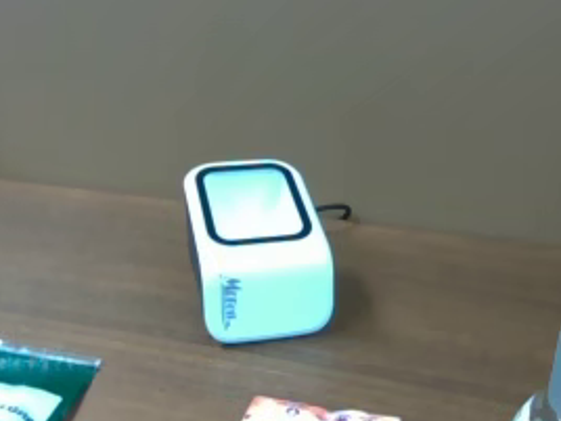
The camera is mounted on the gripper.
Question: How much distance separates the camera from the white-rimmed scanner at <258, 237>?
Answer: Close to 45.5 cm.

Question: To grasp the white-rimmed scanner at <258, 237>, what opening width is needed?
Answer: Somewhere near 9.1 cm.

